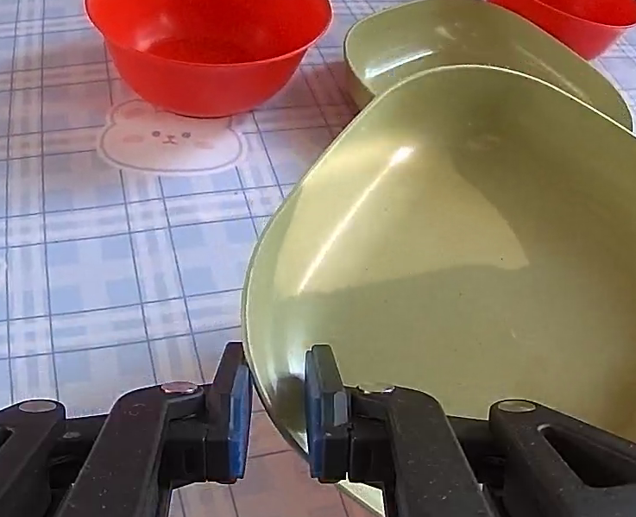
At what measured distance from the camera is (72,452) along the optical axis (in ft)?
0.28

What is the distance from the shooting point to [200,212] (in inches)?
9.84

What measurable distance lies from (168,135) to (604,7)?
0.963 ft

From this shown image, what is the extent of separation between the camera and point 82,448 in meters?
0.09

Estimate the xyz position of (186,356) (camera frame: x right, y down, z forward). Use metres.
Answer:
(-0.044, 0.033, 0.212)

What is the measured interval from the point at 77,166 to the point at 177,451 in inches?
7.52

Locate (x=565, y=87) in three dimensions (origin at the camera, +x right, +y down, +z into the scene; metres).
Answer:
(0.135, -0.089, 0.321)

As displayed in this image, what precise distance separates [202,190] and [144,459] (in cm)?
18.8

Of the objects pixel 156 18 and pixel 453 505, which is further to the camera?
pixel 156 18

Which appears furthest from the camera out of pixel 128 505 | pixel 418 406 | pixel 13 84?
pixel 13 84

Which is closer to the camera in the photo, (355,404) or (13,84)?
(355,404)

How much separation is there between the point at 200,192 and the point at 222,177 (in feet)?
0.04

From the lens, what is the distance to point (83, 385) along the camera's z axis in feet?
0.65

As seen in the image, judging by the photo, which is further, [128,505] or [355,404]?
[355,404]

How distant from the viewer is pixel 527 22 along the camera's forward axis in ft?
1.08

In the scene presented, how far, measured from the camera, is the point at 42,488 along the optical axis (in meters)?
0.08

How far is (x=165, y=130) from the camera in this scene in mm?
273

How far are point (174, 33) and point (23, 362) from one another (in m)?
0.18

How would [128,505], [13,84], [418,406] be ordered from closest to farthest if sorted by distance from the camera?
[128,505], [418,406], [13,84]

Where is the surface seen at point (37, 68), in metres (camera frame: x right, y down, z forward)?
(-0.137, -0.092, 0.285)

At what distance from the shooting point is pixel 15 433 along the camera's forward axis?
0.08 meters

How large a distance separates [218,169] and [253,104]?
0.03 m

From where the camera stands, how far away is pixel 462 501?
71 mm
